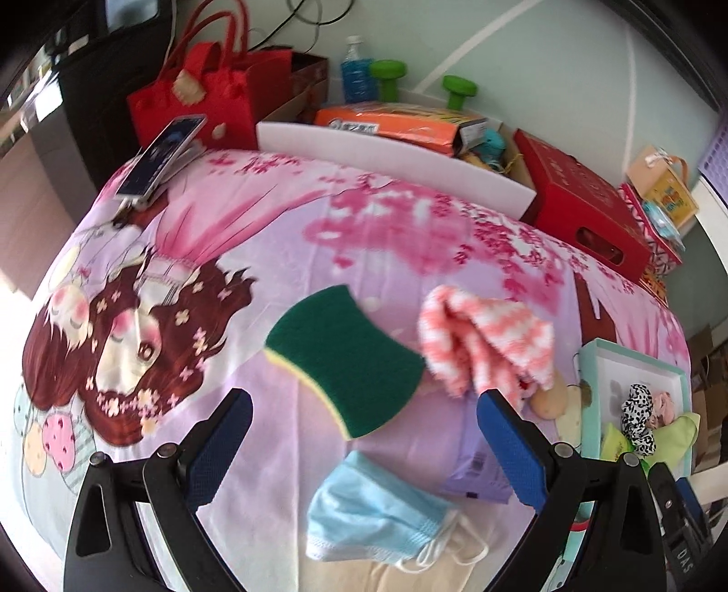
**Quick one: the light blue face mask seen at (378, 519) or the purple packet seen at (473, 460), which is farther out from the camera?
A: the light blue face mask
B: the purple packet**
B

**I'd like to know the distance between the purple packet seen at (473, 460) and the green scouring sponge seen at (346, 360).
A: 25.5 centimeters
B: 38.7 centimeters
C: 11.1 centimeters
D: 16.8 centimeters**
C

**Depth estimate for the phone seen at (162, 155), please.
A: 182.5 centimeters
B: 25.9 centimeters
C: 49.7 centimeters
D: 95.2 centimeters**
B

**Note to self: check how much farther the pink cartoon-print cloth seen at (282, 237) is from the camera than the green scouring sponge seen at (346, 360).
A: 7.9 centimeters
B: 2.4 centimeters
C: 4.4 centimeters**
A

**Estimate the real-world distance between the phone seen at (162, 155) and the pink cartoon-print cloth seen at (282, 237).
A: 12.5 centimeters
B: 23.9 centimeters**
B

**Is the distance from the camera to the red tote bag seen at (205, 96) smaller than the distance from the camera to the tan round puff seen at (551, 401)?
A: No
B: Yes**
A

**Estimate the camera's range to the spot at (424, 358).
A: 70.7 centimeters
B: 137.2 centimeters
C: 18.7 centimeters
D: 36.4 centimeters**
C

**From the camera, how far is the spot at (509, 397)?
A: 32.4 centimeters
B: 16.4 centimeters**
B

